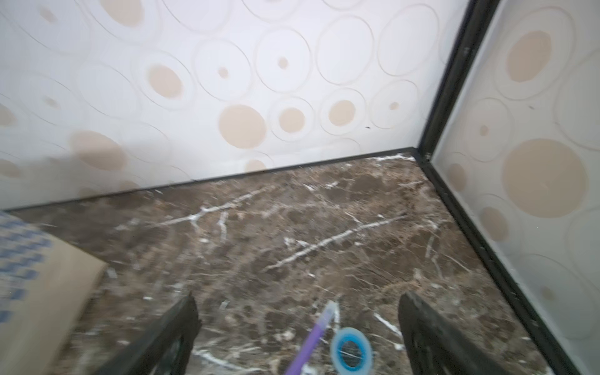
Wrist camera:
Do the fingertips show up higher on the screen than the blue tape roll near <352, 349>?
yes

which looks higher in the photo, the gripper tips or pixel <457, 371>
the gripper tips

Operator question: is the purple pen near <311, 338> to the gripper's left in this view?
no

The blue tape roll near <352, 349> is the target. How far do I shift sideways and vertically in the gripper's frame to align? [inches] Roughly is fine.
3 in to the right and 8 in down

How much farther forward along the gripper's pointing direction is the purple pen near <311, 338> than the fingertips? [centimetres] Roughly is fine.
10 cm

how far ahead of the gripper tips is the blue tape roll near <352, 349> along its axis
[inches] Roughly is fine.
4 in

